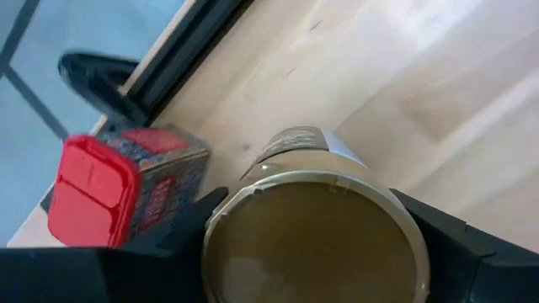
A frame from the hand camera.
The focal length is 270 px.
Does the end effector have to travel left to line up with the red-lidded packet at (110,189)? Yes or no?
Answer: Yes.
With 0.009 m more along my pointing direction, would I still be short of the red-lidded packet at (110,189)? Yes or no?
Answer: Yes.
